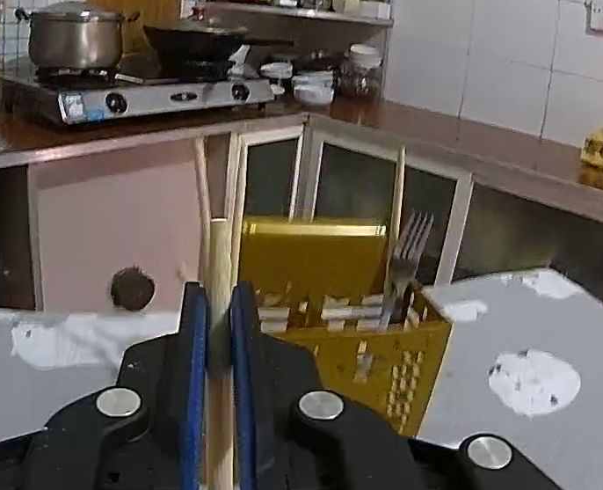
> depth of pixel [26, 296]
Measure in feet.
3.7ft.
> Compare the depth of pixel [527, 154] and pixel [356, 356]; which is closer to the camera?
Pixel [356, 356].
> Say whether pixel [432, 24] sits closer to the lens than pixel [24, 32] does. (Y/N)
N.
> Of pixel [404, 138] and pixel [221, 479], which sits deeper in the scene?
Pixel [404, 138].
